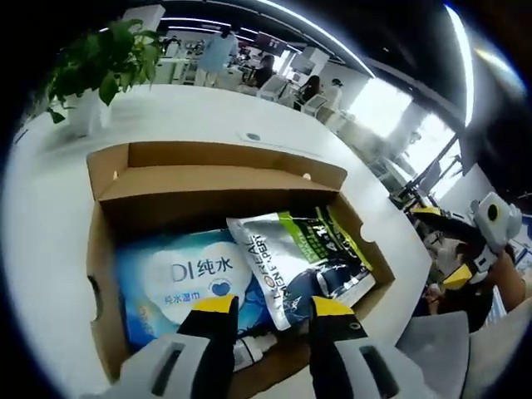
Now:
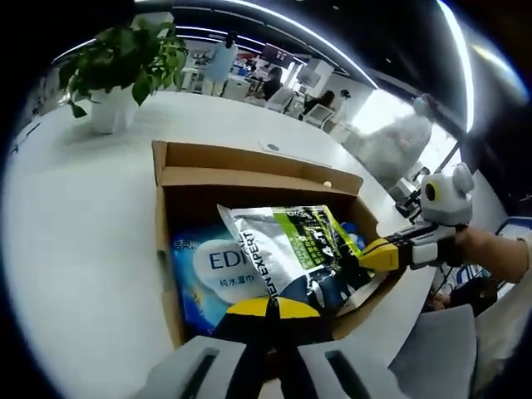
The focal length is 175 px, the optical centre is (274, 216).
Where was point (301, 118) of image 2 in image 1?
[297, 107]
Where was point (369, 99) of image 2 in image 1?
[365, 87]
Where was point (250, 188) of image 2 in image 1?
[192, 193]
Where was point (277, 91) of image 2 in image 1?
[269, 78]
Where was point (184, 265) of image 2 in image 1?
[130, 282]
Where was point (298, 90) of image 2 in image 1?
[291, 78]
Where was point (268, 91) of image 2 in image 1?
[260, 79]
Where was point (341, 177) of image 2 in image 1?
[322, 169]
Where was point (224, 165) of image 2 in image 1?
[190, 162]
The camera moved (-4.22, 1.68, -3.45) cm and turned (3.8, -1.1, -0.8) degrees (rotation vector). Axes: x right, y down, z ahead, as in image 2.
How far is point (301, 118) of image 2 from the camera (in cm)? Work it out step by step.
Same point in image 1: (297, 107)
Lens distortion: too large to triangulate
Depth by eye ≈ 265.0 cm
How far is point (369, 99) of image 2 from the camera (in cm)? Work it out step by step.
Same point in image 1: (365, 87)
Lens distortion: too large to triangulate
Depth by eye ≈ 378.3 cm
